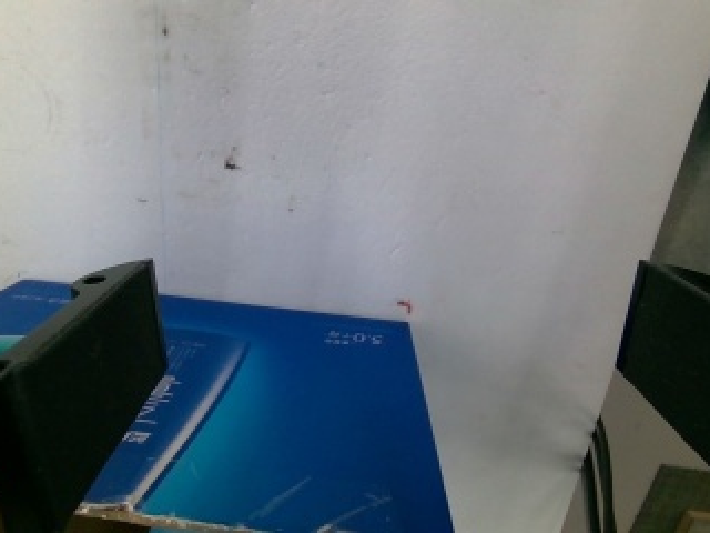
Work out how far the surface at (553, 416) is from the camera's viewpoint. A rough figure will do. Use a full sentence.
The camera sees the surface at (553, 416) at a depth of 0.33 metres.
Between the surface at (191, 360) and the surface at (435, 340), which is nearer the lens? Use a full sentence.
Between the surface at (435, 340) and the surface at (191, 360), the lens is nearest to the surface at (191, 360).
Find the distance between the surface at (695, 258) and the camera. A rough figure will do. Use a full sentence.
The surface at (695, 258) sits 0.36 metres from the camera.
depth of the surface at (313, 320)
A rough figure will do. Use a full sentence.
The depth of the surface at (313, 320) is 0.29 metres.
From the camera's point of view, is the surface at (407, 125) more than 0.2 metres away?
Yes
